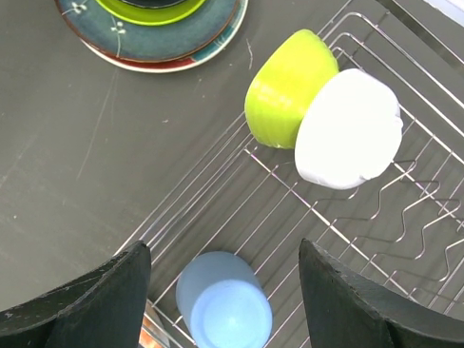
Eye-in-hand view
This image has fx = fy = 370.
Of the lime-green bowl at (287, 83) and the light blue cup, the object farther from the gripper's fingertips is the lime-green bowl.
Between the dish rack at (439, 230) and the white bowl at (351, 130), the object the gripper's fingertips would have to travel farther to reach is the dish rack.
